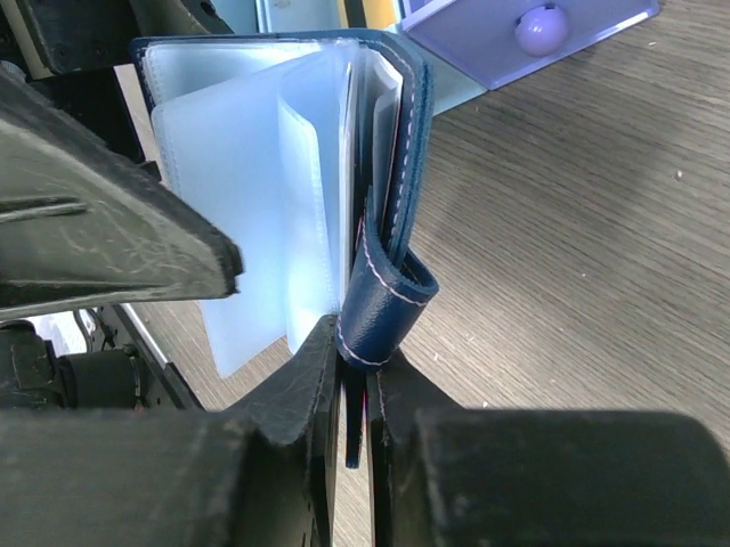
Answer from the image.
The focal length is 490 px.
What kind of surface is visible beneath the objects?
It is a greyish-brown surface with a wood-grain look.
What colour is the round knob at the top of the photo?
Purple
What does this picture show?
Dark gripper fingers hold a navy wallet-like item with translucent sleeves above a wood-grain surface, with a purple object with a round knob nearby.
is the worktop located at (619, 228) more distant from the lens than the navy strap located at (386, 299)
yep
